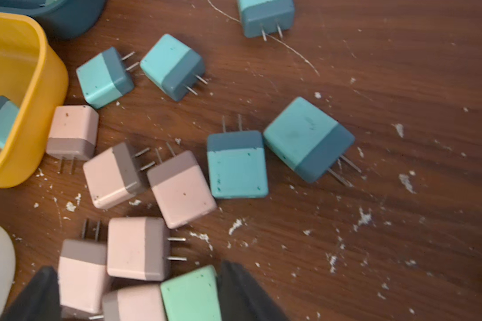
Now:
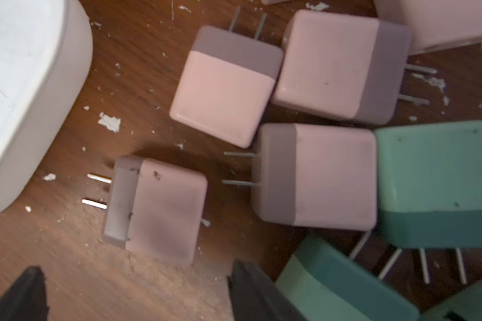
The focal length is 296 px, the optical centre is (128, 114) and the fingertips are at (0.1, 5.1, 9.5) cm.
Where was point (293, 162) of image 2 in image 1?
[119, 318]
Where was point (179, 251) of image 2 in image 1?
out of view
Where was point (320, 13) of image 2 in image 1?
[120, 219]
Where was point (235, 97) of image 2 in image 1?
[85, 282]
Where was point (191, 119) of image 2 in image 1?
[68, 302]
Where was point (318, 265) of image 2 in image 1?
out of view
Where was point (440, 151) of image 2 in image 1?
[189, 292]
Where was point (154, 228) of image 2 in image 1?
out of view
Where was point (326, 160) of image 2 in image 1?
[134, 312]
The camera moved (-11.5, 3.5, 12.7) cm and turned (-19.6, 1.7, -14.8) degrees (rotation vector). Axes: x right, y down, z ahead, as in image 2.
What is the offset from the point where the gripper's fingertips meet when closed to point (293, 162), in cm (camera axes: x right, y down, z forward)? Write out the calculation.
Match in image 1: (119, 318)
Lens distortion: small
Without the rotation = (119, 318) rotated by (19.6, -1.7, 14.8) degrees = (80, 186)
Shift in x = 80 - 293 = -213 px
Pixels from centre = 80 - 128 = -48 px
Depth = (focal length * move right - pixels from centre * move ahead) / shift = (296 * (-11.5) - (-48) * 12.7) / (-213) = (-3404 - (-609.6)) / (-213) = -2794.4 / (-213) = 13.1 cm
Right of the camera = (x - centre x) * depth / focal length = (293 - 128) * 13.1 / 296 = 7.3 cm
Down from the camera = (y - centre y) * depth / focal length = (162 - 114) * 13.1 / 296 = 2.1 cm
Offset = (right, down, depth) - fingertips = (7.3, 2.1, 13.1) - (0.1, 5.1, 9.5) = (7.2, -3.0, 3.6) cm
Between the fingers? no
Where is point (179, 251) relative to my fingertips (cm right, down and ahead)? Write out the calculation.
Match in image 1: out of view, so can't triangulate
Depth ≈ 14.5 cm
Right of the camera ≈ 2.5 cm
Down from the camera ≈ 6.3 cm
Offset = (right, down, depth) - fingertips = (2.5, 6.3, 14.5) - (0.1, 5.1, 9.5) = (2.4, 1.2, 5.0) cm
Between the fingers? no
